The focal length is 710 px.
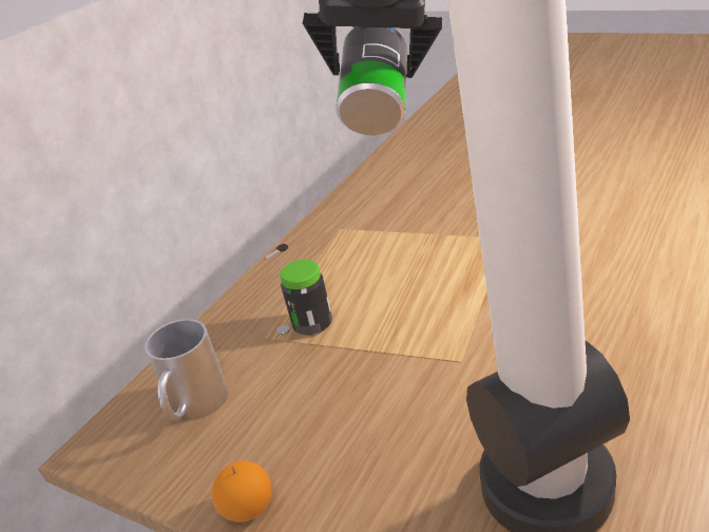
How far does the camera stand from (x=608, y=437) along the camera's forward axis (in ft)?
2.174

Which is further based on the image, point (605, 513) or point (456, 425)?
point (456, 425)

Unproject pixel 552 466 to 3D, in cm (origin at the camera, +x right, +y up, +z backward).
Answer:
(18.2, -18.4, -64.4)

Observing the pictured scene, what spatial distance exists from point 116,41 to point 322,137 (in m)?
0.729

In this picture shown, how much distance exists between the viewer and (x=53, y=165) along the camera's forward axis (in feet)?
4.145

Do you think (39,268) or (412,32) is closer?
(412,32)

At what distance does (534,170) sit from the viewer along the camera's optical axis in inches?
20.55

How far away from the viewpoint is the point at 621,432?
2.199ft

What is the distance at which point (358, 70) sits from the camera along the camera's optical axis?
74.5cm

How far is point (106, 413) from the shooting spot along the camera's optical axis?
969mm

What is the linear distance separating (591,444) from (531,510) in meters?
0.095

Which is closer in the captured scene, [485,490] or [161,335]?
[485,490]

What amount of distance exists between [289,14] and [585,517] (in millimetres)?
1437

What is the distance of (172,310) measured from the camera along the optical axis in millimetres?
1576

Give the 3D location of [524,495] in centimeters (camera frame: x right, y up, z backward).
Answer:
(17.2, -23.1, -70.7)

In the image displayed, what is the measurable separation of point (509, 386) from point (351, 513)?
0.808ft

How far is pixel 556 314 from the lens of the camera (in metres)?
0.586

